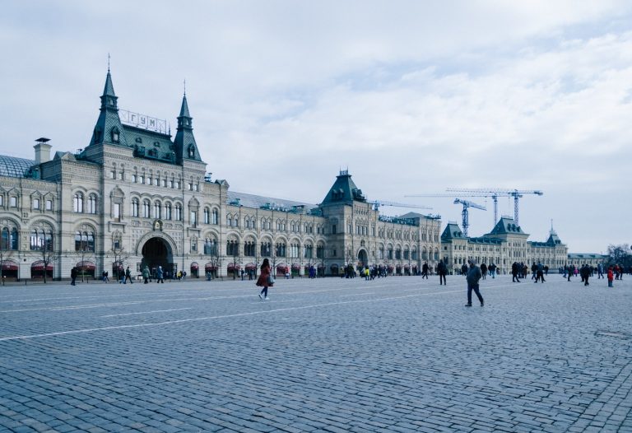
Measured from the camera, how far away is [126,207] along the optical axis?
6350cm

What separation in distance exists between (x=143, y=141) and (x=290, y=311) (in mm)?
56752

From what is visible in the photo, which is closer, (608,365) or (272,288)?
(608,365)

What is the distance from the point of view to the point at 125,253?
62562 mm

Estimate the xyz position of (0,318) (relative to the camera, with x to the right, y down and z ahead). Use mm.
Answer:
(-9381, 3021, 15797)

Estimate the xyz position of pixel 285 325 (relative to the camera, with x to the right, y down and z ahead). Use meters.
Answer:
(-0.80, 2.81, 13.72)

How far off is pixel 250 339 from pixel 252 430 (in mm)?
5772

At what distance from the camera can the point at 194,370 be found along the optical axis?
328 inches

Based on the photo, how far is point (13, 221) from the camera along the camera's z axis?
54375 millimetres

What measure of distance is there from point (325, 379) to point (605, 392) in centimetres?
378

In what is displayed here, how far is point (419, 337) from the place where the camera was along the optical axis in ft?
38.7

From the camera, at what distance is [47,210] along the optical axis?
5697 centimetres

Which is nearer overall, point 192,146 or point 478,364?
point 478,364

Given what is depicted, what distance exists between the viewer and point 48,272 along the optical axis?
186 feet

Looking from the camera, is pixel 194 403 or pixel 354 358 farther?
pixel 354 358

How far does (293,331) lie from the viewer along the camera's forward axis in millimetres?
12602

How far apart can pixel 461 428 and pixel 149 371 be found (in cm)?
489

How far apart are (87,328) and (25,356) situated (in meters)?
3.60

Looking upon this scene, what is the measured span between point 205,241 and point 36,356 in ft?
215

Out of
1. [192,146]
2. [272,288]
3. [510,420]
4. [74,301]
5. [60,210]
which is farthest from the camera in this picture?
[192,146]

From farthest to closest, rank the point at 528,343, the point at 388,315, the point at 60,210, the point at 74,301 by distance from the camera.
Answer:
the point at 60,210
the point at 74,301
the point at 388,315
the point at 528,343

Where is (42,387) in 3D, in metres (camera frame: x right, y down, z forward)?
(-3.76, 2.35, 7.31)

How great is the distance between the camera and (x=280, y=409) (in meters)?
6.32
